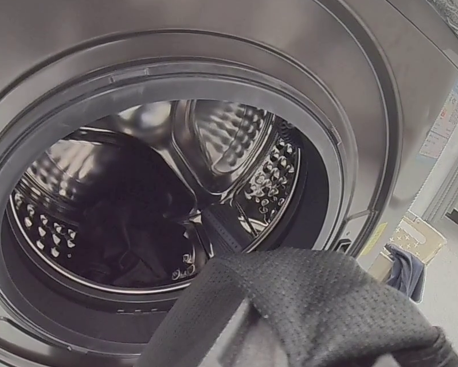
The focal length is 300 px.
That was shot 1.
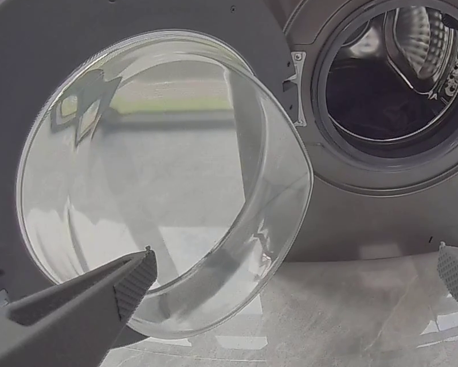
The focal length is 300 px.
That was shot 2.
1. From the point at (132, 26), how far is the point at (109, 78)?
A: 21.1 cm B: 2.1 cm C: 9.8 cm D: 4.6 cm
D
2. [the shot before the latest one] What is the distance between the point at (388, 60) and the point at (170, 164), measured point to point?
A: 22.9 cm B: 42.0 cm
B
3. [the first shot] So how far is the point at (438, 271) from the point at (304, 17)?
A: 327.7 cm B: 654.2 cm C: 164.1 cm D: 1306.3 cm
C
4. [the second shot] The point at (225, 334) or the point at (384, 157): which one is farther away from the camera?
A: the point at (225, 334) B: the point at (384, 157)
A
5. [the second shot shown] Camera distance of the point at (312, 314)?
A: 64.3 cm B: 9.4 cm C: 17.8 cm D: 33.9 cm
A
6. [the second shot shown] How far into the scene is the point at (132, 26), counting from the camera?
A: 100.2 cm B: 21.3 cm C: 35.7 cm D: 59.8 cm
B
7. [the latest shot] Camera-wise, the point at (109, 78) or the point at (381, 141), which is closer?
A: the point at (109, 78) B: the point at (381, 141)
A
